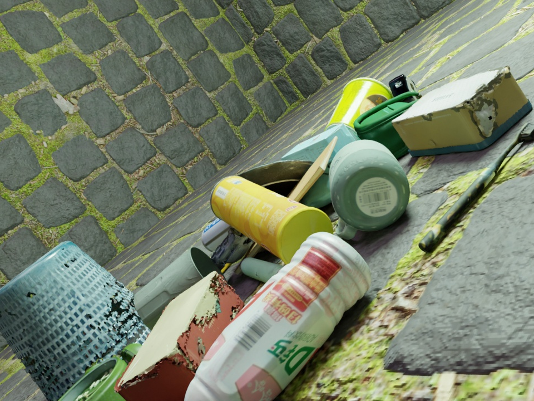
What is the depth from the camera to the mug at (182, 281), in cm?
71.8
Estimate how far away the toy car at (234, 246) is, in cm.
75.5
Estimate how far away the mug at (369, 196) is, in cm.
56.6
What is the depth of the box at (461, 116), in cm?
62.8
